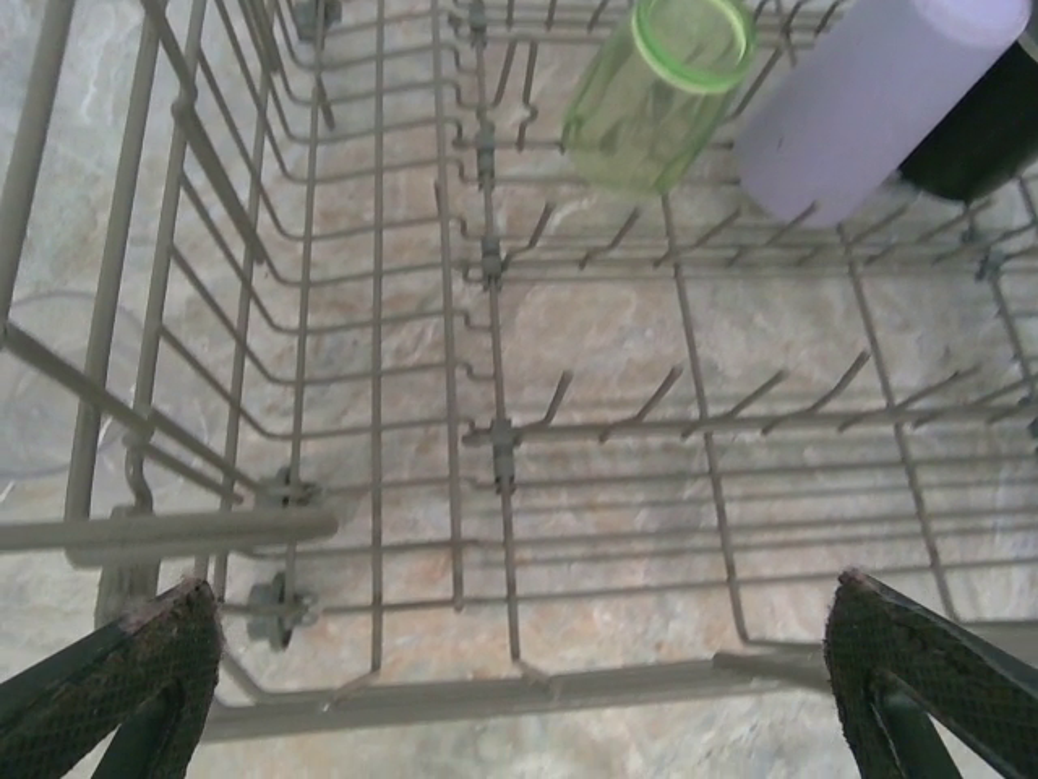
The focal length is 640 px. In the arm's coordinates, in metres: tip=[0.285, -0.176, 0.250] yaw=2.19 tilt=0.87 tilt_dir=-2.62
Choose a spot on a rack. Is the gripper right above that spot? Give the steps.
Rack: pixel (589, 507)
Spot straight below the gripper: (470, 636)
Error right in the picture ≈ 0.063 m
Error up in the picture ≈ 0.067 m
Picture right, in the arm's axes = (cos(yaw), sin(yaw)) = (cos(2.19), sin(2.19)) = (-0.580, 0.814)
Picture up, in the arm's axes = (-sin(yaw), cos(yaw)) = (-0.814, -0.580)
Move = error right · picture right + error up · picture up = 0.063 · (-0.580, 0.814) + 0.067 · (-0.814, -0.580) = (-0.091, 0.012) m
New position = tip + move = (0.285, -0.176) + (-0.091, 0.012) = (0.194, -0.164) m
Length of the move = √((-0.091)² + 0.012²) = 0.092 m
Lined up (within 0.02 m)? 0.092 ≥ 0.02, so no
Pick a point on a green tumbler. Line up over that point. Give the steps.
Green tumbler: pixel (657, 85)
Spot straight below the gripper: (470, 636)
Error right in the picture ≈ 0.078 m
Error up in the picture ≈ 0.240 m
Picture right, in the arm's axes = (cos(yaw), sin(yaw)) = (cos(2.19), sin(2.19)) = (-0.580, 0.814)
Picture up, in the arm's axes = (-sin(yaw), cos(yaw)) = (-0.814, -0.580)
Move = error right · picture right + error up · picture up = 0.078 · (-0.580, 0.814) + 0.240 · (-0.814, -0.580) = (-0.241, -0.076) m
New position = tip + move = (0.285, -0.176) + (-0.241, -0.076) = (0.044, -0.252) m
Length of the move = √((-0.241)² + (-0.076)²) = 0.253 m
Lined up to begin with (within 0.02 m)? 0.253 ≥ 0.02, so no
